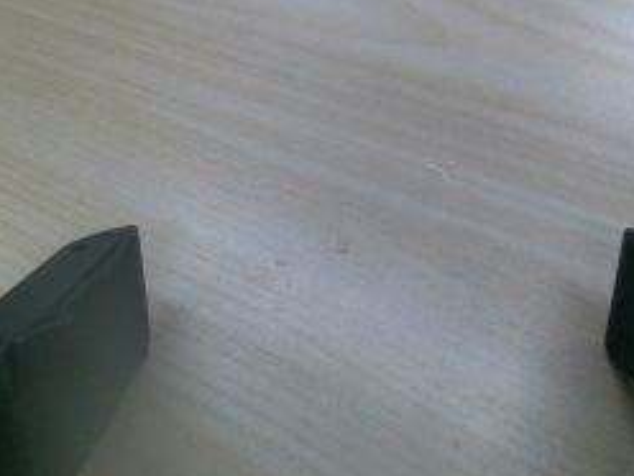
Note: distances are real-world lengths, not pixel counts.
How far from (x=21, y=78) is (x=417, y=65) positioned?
0.377ft

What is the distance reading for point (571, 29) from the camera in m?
0.16

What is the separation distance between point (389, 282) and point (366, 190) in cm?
2.5

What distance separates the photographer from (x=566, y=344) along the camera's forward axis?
0.12 m

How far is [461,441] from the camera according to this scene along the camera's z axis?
11.3 centimetres

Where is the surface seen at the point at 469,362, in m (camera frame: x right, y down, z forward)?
(0.033, 0.027, 0.120)

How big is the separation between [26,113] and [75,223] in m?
0.04

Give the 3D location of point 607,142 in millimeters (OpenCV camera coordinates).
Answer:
(76, -25, 143)

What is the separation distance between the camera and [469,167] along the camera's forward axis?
141 mm

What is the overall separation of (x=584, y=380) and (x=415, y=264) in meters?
0.04

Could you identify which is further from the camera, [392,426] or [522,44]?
[522,44]

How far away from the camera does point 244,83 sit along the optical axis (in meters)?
0.16

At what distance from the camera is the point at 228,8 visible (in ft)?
0.56

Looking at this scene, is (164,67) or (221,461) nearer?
(221,461)

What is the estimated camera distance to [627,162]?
140mm

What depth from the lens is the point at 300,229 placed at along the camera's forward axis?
0.14 m

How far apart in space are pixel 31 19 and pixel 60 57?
2.1 centimetres

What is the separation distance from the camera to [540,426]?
11.4 centimetres

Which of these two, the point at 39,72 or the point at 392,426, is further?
the point at 39,72

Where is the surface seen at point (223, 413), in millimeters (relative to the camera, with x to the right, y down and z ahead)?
(-19, 36, 117)
